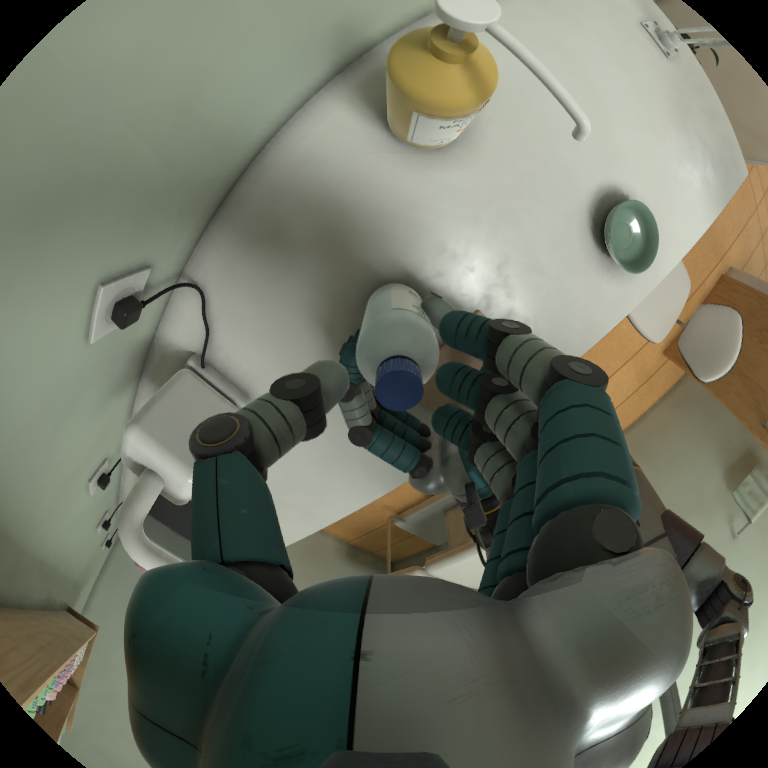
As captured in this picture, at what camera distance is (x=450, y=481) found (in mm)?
318

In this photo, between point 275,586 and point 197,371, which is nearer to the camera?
point 275,586

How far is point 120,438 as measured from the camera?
19.68 inches

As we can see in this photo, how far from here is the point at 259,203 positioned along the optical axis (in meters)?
0.306

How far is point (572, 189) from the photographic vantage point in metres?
0.278

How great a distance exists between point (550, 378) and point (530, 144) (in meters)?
0.358

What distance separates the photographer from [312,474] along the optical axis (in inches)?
22.05

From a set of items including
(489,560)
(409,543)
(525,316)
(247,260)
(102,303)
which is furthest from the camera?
(409,543)

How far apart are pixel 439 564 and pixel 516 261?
1632mm

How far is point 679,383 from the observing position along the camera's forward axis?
1.421m

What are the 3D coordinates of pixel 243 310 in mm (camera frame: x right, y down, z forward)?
(-205, -107, 384)

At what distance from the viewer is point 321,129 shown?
25.7 centimetres

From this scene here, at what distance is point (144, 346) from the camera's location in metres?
0.387

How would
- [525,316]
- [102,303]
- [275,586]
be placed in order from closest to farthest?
[275,586], [102,303], [525,316]

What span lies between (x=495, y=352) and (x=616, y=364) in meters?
1.849

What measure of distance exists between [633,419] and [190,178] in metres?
2.551

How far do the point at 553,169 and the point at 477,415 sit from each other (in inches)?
14.04

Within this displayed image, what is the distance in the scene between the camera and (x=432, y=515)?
1.957 metres

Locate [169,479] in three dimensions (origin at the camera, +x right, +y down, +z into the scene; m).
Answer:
(-0.275, 0.123, 0.292)

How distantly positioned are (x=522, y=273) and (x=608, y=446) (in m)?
0.354

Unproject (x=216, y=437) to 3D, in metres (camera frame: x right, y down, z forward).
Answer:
(-0.077, 0.024, 0.118)

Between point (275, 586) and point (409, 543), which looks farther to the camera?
point (409, 543)
